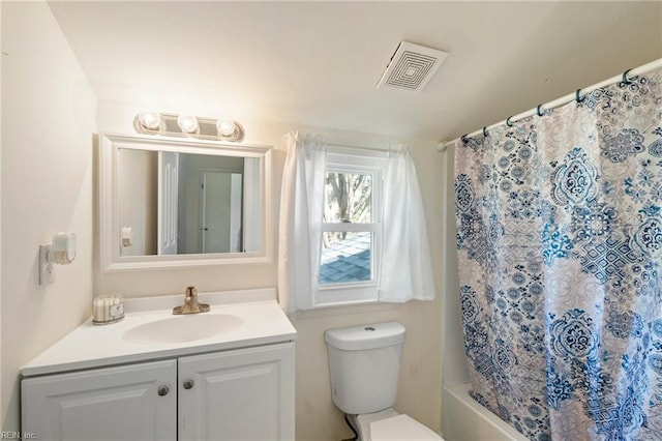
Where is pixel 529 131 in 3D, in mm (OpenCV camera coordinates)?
(949, -424, 1342)

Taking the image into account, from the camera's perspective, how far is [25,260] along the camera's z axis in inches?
32.9

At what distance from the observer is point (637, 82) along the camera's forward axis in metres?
1.02

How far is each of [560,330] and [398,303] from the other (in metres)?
0.82

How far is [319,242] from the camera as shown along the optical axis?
160 cm

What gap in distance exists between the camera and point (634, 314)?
1.04 m

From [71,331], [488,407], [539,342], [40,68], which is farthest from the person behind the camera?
[488,407]

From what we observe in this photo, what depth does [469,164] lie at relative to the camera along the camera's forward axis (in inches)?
65.0

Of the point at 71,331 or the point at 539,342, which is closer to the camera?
the point at 71,331

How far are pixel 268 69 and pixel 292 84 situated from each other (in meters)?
0.13

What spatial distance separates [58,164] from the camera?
1.00 m

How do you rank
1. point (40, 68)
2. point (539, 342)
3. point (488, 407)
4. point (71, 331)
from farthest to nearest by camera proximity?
point (488, 407)
point (539, 342)
point (71, 331)
point (40, 68)

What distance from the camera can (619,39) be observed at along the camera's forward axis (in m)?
1.20

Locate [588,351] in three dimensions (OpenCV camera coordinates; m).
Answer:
(1.05, 0.53, 1.14)

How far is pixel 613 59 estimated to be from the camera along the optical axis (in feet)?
4.21

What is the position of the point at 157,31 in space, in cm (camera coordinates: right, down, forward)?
(-66, -72, 107)

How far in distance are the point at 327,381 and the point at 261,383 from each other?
0.69 m

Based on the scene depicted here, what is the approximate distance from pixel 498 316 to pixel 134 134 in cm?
205

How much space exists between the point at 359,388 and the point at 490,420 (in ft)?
2.43

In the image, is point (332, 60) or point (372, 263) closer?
point (332, 60)

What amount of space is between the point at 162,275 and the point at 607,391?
2001mm

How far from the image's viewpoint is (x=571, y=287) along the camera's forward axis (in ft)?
3.85
